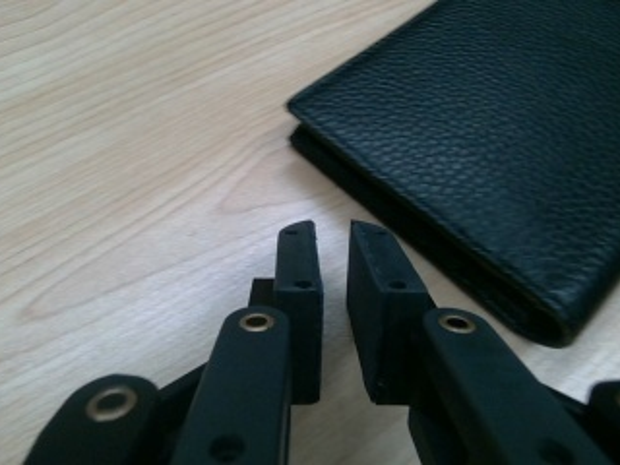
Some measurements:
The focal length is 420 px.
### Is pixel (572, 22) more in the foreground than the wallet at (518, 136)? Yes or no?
No

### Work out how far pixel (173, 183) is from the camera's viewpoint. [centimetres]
12.8 centimetres

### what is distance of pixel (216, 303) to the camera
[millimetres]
110 millimetres

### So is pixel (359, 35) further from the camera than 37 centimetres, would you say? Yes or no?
No

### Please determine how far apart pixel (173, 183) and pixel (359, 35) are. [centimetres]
9.4 centimetres

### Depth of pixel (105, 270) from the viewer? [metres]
0.114 metres

